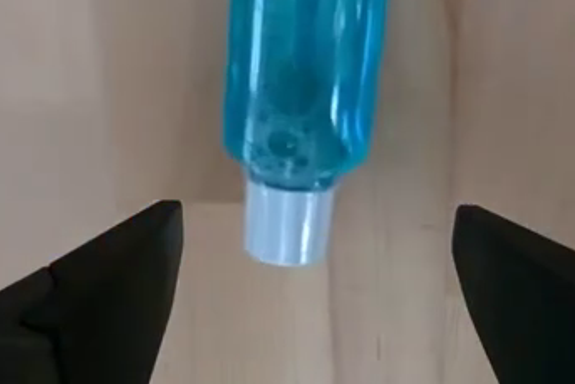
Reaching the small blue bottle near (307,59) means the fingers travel 0 cm left, 3 cm up and 2 cm forward.
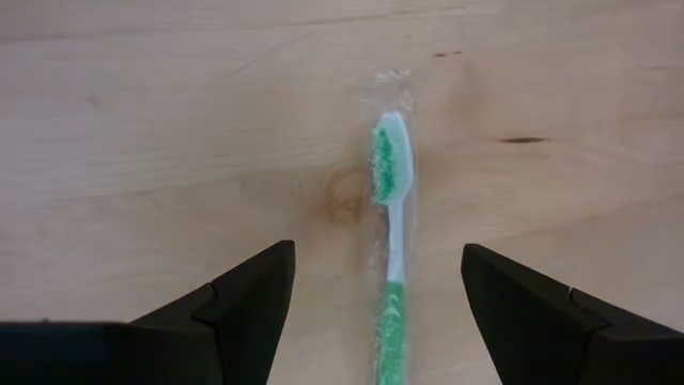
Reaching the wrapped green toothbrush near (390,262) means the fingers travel 1 cm right, 2 cm down and 3 cm forward.
